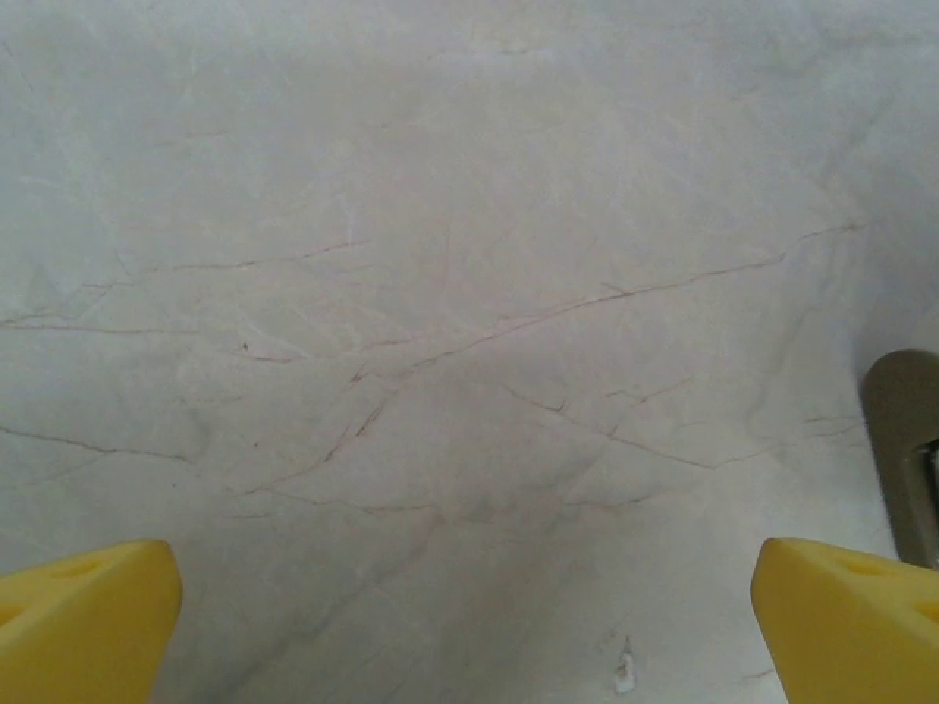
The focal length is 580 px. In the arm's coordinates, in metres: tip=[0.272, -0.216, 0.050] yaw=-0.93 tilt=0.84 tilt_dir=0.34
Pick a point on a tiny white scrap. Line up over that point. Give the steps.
Tiny white scrap: at (624, 682)
Going straight down, the gripper lands at: (417, 568)
Gap right in the picture ≈ 0.048 m
Gap up in the picture ≈ -0.024 m
Picture right, in the arm's axes = (cos(yaw), sin(yaw)) = (cos(-0.93), sin(-0.93)) = (0.598, -0.802)
Picture up, in the arm's axes = (-sin(yaw), cos(yaw)) = (0.802, 0.598)
Move = gap right × picture right + gap up × picture up = 0.048 × (0.598, -0.802) + (-0.024) × (0.802, 0.598) = (0.009, -0.053) m
New position = tip + move = (0.272, -0.216) + (0.009, -0.053) = (0.281, -0.269) m
Distance to move = √(0.009² + (-0.053)²) = 0.054 m
Already lined up (within 0.02 m)? 0.054 ≥ 0.02, so no
